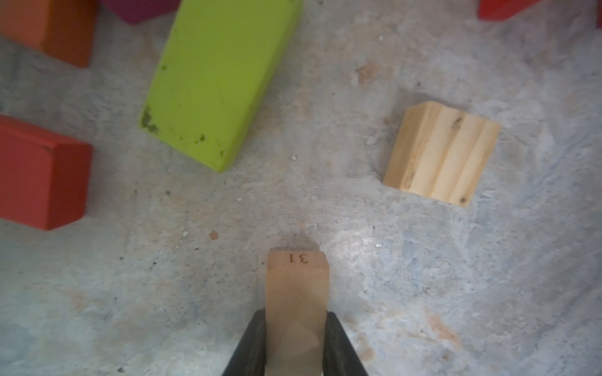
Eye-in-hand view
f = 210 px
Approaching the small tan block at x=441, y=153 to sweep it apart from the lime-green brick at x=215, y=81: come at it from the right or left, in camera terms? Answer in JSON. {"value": "left"}
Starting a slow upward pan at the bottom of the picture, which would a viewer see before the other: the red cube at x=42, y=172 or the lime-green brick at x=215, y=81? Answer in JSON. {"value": "the red cube"}
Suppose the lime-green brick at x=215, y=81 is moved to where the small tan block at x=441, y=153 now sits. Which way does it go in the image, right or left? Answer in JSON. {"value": "right"}
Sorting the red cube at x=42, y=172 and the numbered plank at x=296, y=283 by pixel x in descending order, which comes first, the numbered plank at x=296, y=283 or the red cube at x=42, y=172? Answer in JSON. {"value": "the numbered plank"}
